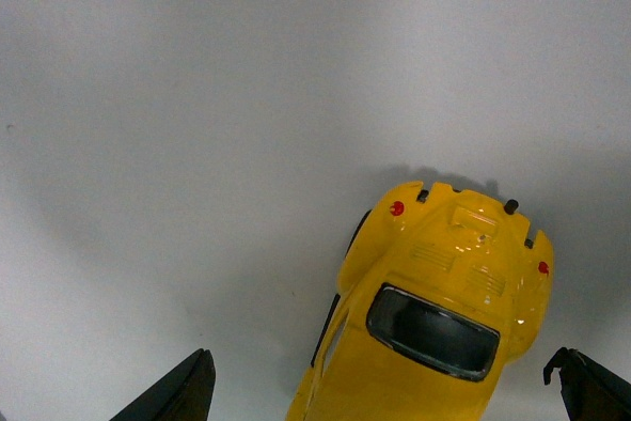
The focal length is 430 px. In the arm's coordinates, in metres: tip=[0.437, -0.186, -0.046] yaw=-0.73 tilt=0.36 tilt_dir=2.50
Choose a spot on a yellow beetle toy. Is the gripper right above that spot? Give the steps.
Yellow beetle toy: pixel (426, 364)
Going straight down, the gripper lands at: (377, 352)
Gap right in the picture ≈ 0.012 m
Gap up in the picture ≈ 0.011 m (measured parallel to the ground, though from here the point appears below the landing spot)
Picture right, in the arm's axes = (cos(yaw), sin(yaw)) = (cos(-0.73), sin(-0.73)) = (0.745, -0.667)
Picture up, in the arm's axes = (-sin(yaw), cos(yaw)) = (0.667, 0.745)
Move = gap right × picture right + gap up × picture up = 0.012 × (0.745, -0.667) + 0.011 × (0.667, 0.745) = (0.016, 0.000) m
New position = tip + move = (0.437, -0.186) + (0.016, 0.000) = (0.453, -0.186) m
Distance to move = √(0.016² + 0.000²) = 0.016 m
Lined up (within 0.02 m)? 0.016 < 0.02, so yes
